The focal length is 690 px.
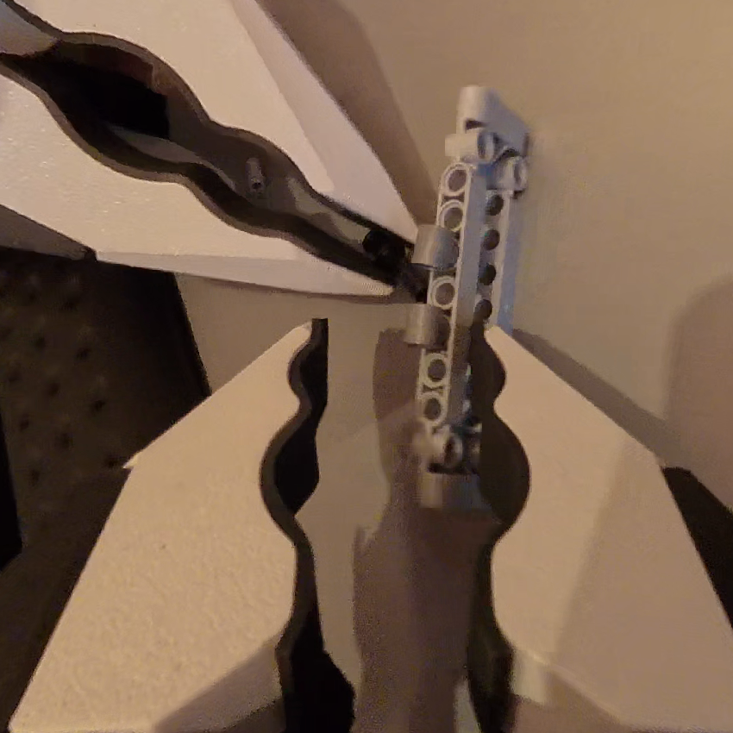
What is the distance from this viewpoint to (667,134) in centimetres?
14.3

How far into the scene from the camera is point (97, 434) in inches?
8.94

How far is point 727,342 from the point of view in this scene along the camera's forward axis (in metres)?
0.129

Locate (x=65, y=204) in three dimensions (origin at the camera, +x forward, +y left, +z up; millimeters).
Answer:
(148, 62, 33)

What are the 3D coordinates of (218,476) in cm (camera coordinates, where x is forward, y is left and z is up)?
(9.2, 1.9, -1.5)

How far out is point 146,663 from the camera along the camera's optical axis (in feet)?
0.222

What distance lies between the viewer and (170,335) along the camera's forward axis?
0.232 metres

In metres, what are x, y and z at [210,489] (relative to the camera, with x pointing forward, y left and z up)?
(0.089, 0.020, -0.016)

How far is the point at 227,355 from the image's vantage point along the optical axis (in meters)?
0.225

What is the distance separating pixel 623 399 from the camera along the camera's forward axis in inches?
5.50

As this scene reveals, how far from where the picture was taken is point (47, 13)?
0.442 feet

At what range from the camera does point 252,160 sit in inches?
8.84
